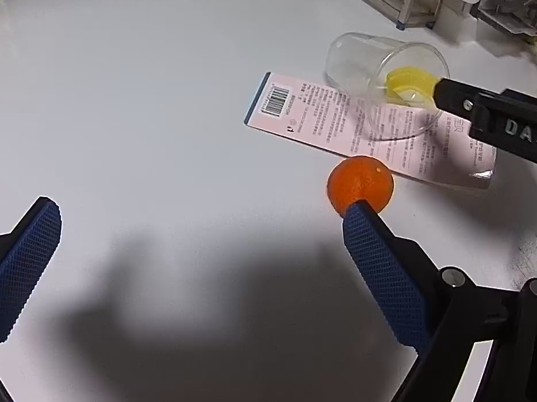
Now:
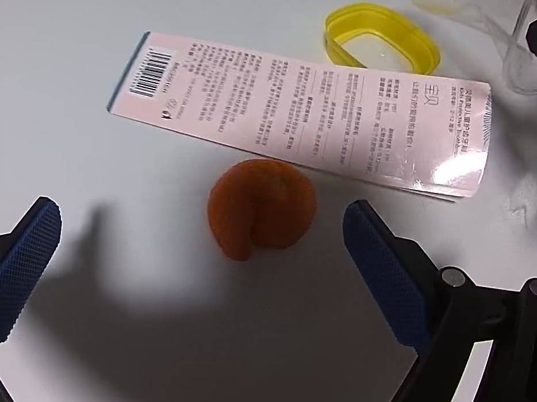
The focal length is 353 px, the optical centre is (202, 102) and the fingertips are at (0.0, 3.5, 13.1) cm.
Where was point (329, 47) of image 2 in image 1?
[387, 94]
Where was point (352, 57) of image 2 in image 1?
[405, 102]
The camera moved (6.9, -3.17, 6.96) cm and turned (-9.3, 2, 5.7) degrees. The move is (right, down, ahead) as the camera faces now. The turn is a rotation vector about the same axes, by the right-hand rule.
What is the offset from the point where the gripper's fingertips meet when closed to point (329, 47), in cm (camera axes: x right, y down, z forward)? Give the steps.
Match in image 1: (387, 94)
Lens distortion: too large to triangulate
Depth by eye ~ 19.9 cm
Right of the camera ~ 7.5 cm
Down from the camera ~ -3.2 cm
Offset = (right, down, depth) - fingertips = (7.5, -3.2, 19.9) - (0.0, 3.5, 13.1) = (7.5, -6.7, 6.8) cm
Between the fingers? no
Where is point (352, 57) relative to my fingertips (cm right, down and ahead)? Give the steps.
Match in image 1: (405, 102)
Lens distortion: too large to triangulate
Depth by eye ~ 19.0 cm
Right of the camera ~ 8.7 cm
Down from the camera ~ -2.6 cm
Offset = (right, down, depth) - fingertips = (8.7, -2.6, 19.0) - (0.0, 3.5, 13.1) = (8.7, -6.1, 5.9) cm
Between the fingers? no
